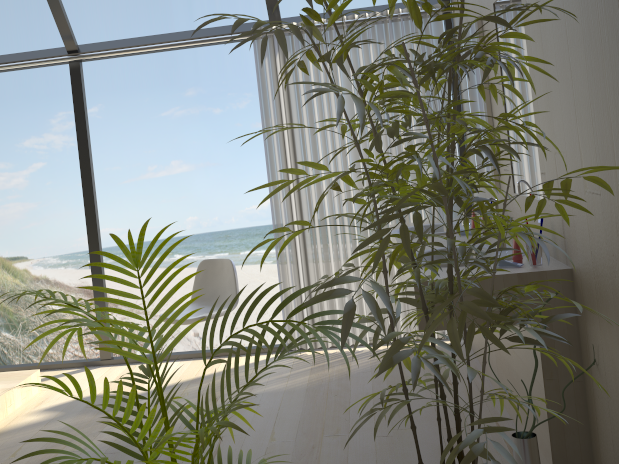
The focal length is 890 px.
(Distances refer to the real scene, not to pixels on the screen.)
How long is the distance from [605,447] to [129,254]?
1837 millimetres

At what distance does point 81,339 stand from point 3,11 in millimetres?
14078

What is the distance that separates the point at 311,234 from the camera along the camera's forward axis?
5707 millimetres

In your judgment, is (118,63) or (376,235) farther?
(118,63)

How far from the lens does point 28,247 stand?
15.3 m

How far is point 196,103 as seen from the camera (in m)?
15.9

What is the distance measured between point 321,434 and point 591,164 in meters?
1.95

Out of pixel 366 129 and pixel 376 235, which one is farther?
pixel 366 129

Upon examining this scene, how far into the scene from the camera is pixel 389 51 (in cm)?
217

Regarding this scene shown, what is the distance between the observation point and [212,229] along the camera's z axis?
1612 cm

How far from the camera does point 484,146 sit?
76.6 inches

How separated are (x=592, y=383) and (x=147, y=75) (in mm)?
13734

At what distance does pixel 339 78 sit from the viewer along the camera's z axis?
5561 millimetres

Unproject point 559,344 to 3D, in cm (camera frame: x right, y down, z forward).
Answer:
(84, 38, 314)

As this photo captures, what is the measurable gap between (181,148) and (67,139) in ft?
6.75

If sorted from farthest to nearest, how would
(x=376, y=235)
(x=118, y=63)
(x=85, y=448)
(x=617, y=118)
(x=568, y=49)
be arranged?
(x=118, y=63) > (x=85, y=448) > (x=568, y=49) > (x=617, y=118) > (x=376, y=235)

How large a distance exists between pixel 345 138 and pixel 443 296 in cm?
349

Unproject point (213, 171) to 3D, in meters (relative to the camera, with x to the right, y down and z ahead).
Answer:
(-1.75, -1.10, 16.04)

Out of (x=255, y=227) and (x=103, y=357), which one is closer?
(x=103, y=357)

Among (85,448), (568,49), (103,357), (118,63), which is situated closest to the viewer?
(568,49)

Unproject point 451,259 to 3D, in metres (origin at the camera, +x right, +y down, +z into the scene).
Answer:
(0.30, 0.06, 1.96)

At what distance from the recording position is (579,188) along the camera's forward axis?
2.87m

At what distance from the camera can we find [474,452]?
6.10ft
